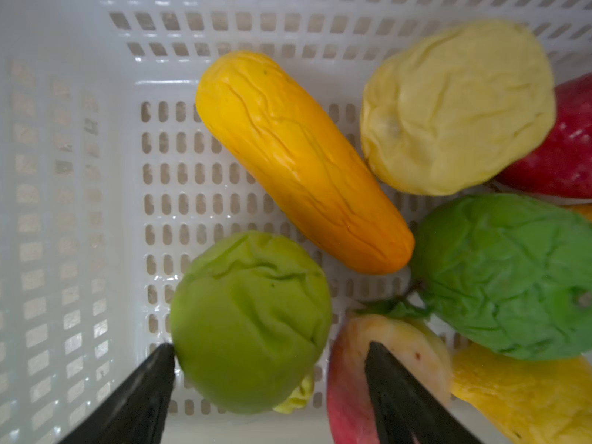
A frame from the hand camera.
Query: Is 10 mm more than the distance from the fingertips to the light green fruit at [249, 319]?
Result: nope
